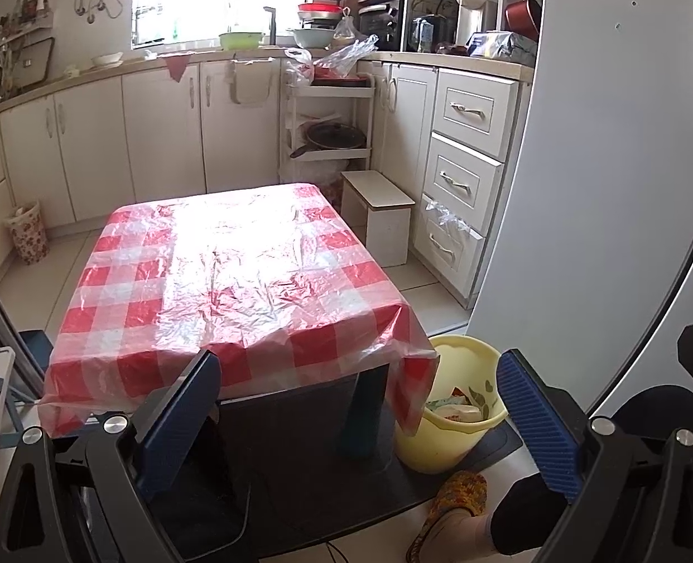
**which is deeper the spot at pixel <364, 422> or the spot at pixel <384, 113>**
The more distant is the spot at pixel <384, 113>.

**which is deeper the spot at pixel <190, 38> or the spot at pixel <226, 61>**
The more distant is the spot at pixel <190, 38>.

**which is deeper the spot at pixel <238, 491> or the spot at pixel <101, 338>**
The more distant is the spot at pixel <238, 491>.

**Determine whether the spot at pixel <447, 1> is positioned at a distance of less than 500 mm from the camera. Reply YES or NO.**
NO

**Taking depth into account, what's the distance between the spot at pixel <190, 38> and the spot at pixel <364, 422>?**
Roughly 2066 mm in a straight line.

